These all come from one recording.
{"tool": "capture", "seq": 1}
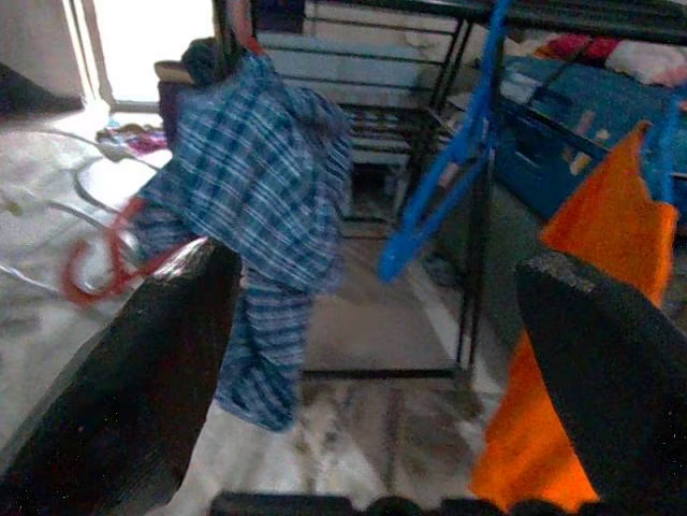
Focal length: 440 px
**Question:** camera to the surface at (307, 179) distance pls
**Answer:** 14.3 inches

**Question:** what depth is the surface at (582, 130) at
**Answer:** 29.7 inches

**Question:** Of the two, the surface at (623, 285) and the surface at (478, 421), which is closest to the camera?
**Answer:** the surface at (623, 285)

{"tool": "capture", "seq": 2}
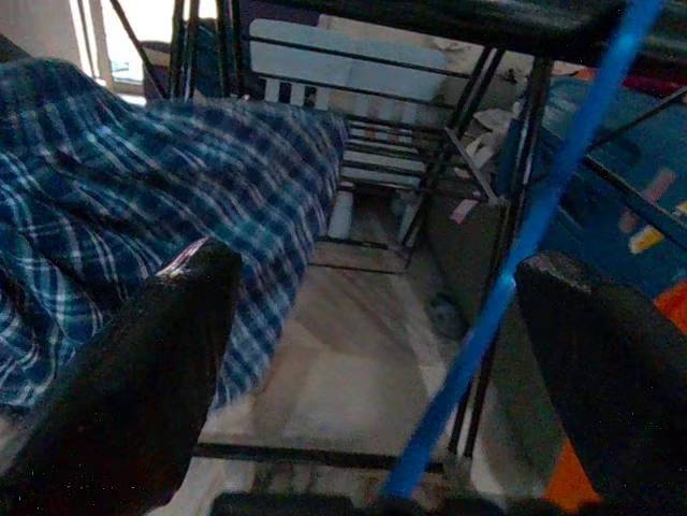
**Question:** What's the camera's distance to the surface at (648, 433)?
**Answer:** 2.5 inches

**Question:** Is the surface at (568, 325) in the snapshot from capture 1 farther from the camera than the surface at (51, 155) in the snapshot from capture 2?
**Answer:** nope

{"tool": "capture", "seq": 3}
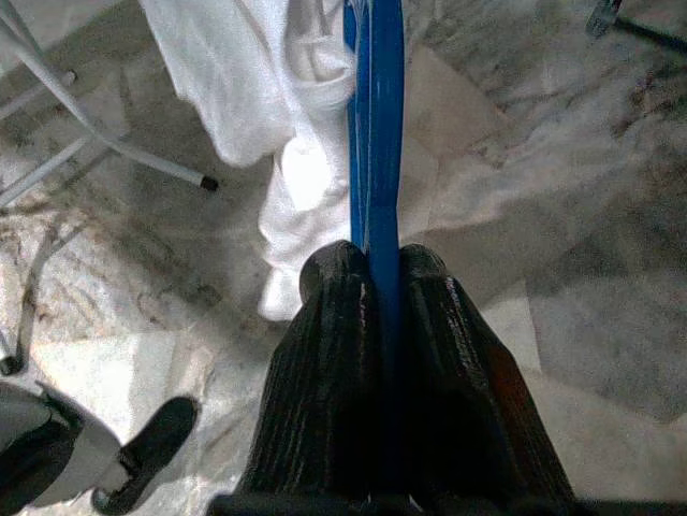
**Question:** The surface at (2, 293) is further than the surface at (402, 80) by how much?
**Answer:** 27.6 inches

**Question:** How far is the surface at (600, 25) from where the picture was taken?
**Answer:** 37.7 inches

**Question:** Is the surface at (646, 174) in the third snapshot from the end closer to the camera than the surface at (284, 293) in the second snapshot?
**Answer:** nope

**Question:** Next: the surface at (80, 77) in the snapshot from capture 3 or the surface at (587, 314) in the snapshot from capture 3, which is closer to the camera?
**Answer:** the surface at (587, 314) in the snapshot from capture 3

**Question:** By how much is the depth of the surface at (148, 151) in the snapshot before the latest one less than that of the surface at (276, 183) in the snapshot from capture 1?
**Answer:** 6.7 inches

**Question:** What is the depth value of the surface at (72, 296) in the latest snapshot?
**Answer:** 30.1 inches

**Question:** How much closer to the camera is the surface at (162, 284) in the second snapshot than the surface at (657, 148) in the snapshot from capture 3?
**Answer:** 29.9 inches

